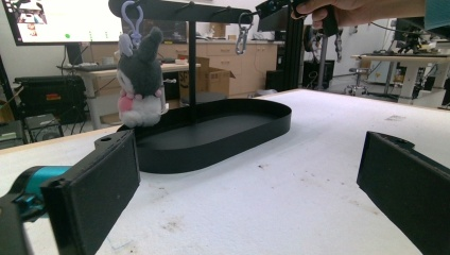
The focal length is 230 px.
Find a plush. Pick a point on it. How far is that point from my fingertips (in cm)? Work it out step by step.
Where the fingertips would meet: at (244, 142), depth ≈ 11.4 cm
Plush: at (141, 103), depth ≈ 30.1 cm
Ahead = object depth − fingertip depth = 30.1 − 11.4 = 18.7 cm
Right of the fingertips ≈ -11.9 cm
Down from the fingertips ≈ -3.9 cm
Straight-line distance = √(ahead² + right² + down²) = √(18.7² + (-11.9)² + (-3.9)²) = 22.5 cm
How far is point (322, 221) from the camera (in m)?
0.19
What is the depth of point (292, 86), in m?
1.63
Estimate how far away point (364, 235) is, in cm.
17.4
